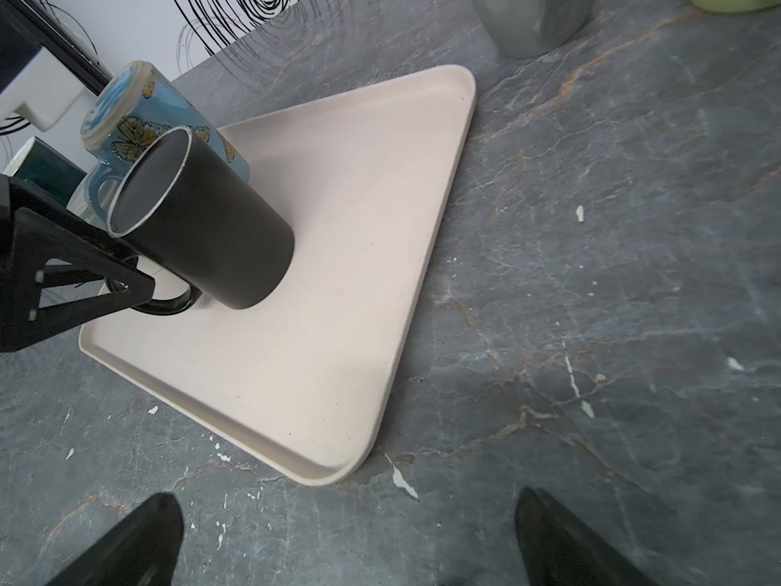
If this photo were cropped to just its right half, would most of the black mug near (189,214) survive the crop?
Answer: no
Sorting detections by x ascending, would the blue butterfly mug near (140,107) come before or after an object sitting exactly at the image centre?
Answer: before
